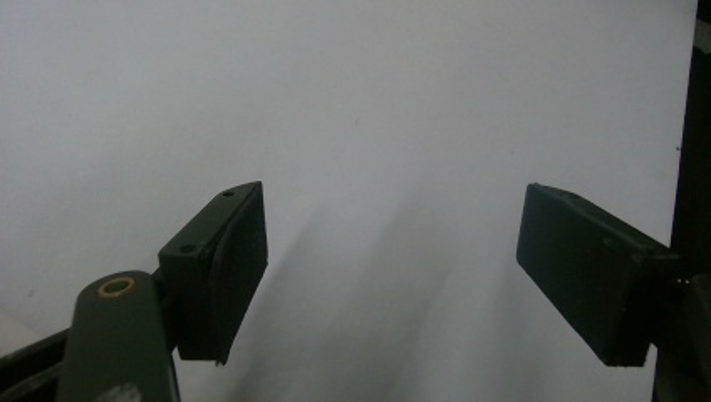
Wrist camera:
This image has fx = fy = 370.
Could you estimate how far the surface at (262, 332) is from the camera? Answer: Looking through the camera, the surface at (262, 332) is about 4.5 in away.
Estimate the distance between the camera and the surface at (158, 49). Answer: Looking through the camera, the surface at (158, 49) is about 6.3 in away.
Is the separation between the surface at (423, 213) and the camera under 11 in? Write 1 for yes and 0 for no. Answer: 1
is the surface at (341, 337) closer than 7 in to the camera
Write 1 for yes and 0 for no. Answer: 1
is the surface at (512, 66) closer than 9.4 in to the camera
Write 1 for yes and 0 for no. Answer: 1
